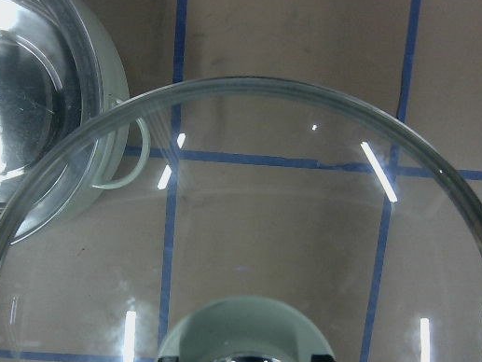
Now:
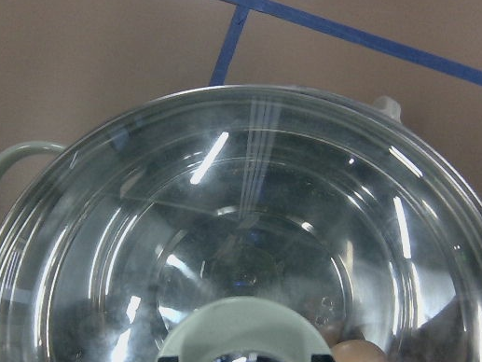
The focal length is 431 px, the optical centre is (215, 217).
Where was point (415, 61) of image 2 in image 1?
out of view
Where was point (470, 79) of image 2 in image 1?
out of view
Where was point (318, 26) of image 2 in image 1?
out of view
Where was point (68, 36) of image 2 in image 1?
out of view
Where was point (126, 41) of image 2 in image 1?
out of view
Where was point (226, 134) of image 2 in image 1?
out of view
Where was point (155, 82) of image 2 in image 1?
out of view
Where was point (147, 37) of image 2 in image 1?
out of view
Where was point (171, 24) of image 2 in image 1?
out of view
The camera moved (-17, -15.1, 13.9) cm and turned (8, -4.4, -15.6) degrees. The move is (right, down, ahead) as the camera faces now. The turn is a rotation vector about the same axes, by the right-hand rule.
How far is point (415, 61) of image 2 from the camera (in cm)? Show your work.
Match in image 1: out of view, so can't triangulate
Estimated depth ≈ 31.2 cm
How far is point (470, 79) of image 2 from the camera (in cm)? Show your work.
Match in image 1: out of view, so can't triangulate
Estimated depth ≈ 31.0 cm
